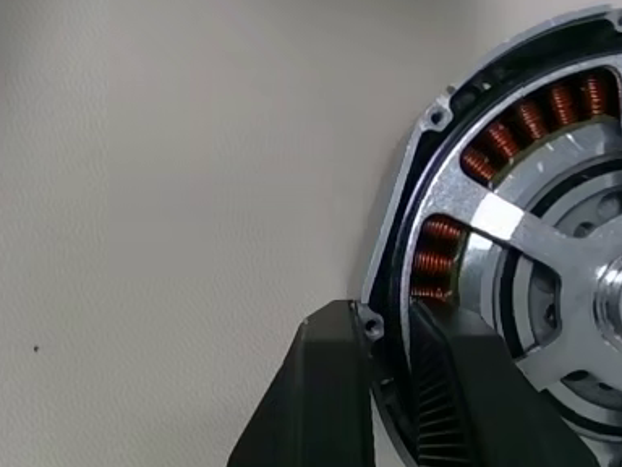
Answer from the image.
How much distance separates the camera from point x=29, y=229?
10.7 cm

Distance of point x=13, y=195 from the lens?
10.7 cm

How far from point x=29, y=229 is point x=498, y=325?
7.9 cm

